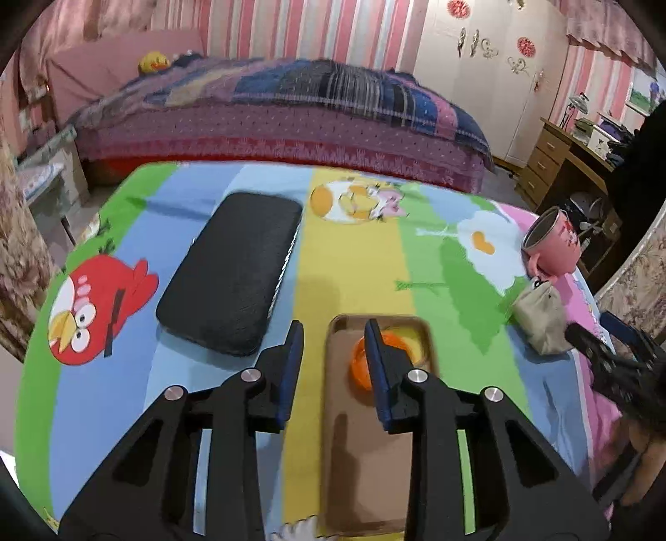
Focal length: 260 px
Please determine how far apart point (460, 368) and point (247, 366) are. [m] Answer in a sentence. The distance of point (460, 368) from point (247, 366) is about 0.151 metres.
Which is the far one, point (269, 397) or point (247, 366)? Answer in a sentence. Of point (269, 397) and point (247, 366), the more remote from the camera is point (247, 366).
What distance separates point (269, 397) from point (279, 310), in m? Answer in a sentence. The straight-line distance between point (269, 397) and point (279, 310) is 0.115 metres.
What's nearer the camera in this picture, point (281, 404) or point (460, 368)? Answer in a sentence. Between point (281, 404) and point (460, 368), the one more in the foreground is point (281, 404).
